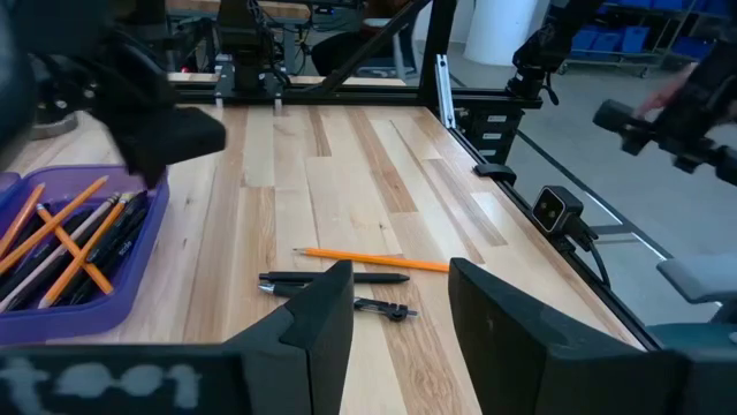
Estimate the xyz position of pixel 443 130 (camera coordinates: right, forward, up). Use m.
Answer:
(0.137, 0.702, 0.152)

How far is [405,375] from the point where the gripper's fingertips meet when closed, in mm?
215

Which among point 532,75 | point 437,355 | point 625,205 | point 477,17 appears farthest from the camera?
point 477,17

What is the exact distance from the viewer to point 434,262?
404mm

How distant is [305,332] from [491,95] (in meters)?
0.87

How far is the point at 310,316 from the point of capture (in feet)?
0.23

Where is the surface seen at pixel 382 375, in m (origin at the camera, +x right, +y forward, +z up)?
(0.009, 0.291, -0.128)

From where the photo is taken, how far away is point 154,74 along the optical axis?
0.30 m

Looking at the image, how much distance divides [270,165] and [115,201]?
19.4 cm

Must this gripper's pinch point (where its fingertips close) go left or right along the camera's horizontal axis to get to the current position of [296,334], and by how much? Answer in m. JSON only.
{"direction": "left", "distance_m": 0.023}

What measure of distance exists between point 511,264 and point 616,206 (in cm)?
211.1

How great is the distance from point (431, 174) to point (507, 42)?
12.516 ft

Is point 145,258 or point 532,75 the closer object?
point 145,258

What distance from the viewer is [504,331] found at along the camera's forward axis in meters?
0.07

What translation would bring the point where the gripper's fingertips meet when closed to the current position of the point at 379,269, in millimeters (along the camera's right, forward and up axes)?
(-2, 278, -41)

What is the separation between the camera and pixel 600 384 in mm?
48

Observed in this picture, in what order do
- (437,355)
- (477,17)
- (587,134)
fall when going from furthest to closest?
(477,17) > (587,134) > (437,355)

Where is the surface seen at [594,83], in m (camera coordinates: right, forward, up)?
(2.582, 4.270, 1.476)

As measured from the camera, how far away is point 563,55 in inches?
30.57

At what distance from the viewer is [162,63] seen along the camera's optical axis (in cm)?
30.2

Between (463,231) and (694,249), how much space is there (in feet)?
6.80

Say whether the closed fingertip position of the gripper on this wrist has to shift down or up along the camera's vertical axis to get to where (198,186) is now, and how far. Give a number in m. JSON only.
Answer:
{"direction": "up", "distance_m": 0.051}

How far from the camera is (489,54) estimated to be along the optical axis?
151.50 inches

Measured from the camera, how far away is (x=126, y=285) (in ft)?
0.97

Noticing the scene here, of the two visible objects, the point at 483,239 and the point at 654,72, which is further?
the point at 654,72

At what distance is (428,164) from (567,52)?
45.0 centimetres

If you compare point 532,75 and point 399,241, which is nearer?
point 399,241
